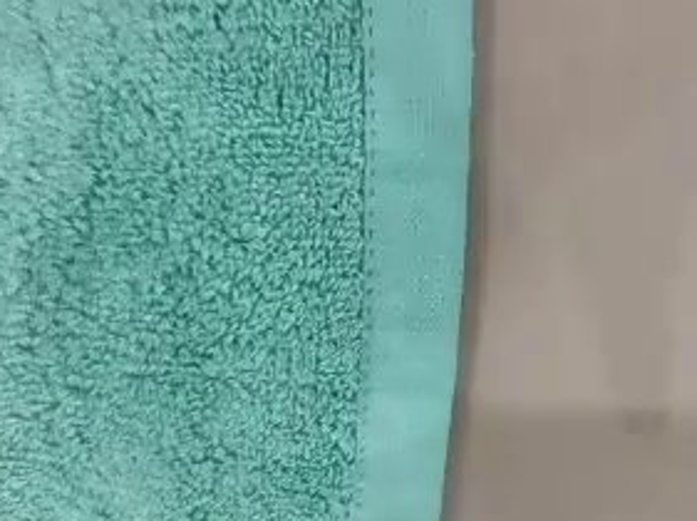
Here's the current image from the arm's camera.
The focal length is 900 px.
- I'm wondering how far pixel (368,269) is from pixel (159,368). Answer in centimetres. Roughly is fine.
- approx. 4 cm
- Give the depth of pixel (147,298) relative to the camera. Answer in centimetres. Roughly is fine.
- approx. 16 cm
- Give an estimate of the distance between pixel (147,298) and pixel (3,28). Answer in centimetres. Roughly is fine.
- approx. 6 cm
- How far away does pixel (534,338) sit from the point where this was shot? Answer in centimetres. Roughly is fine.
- approx. 15 cm
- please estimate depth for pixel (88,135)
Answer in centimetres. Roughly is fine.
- approx. 16 cm
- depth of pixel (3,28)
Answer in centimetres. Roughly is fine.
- approx. 15 cm
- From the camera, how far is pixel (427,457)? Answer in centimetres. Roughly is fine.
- approx. 16 cm
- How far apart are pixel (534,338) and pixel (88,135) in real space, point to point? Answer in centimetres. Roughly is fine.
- approx. 9 cm
